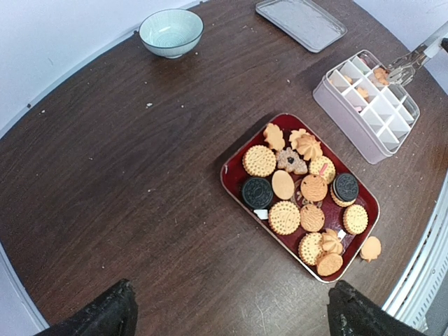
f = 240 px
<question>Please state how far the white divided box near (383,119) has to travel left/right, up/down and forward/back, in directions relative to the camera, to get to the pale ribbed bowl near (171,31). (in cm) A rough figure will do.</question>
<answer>39 centimetres to the left, 16 centimetres up and 1 centimetre forward</answer>
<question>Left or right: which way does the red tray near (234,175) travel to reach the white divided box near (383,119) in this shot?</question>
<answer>right</answer>
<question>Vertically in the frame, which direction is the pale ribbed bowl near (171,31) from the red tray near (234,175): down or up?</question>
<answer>up</answer>
